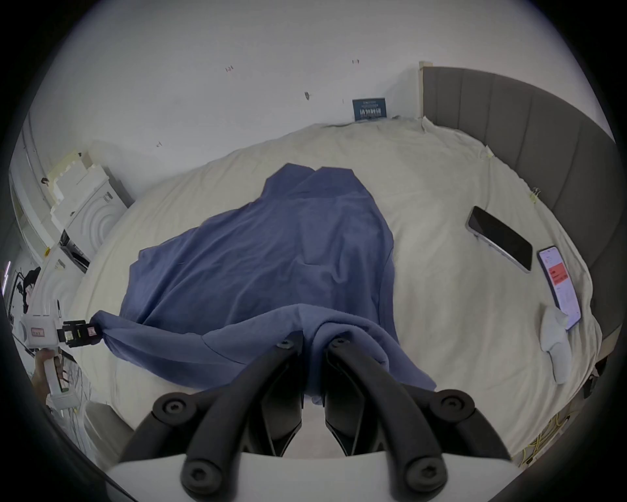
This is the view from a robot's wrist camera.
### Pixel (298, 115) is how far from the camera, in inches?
Somewhere near 31.4 inches.

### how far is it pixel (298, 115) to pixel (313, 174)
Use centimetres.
approx 70.0 centimetres

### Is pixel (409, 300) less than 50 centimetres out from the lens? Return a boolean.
true

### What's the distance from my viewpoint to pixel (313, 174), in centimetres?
The camera is 36.6 centimetres from pixel (313, 174).

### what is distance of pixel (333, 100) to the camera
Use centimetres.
73.8 centimetres from the camera.

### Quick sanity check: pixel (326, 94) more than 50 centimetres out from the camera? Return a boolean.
true

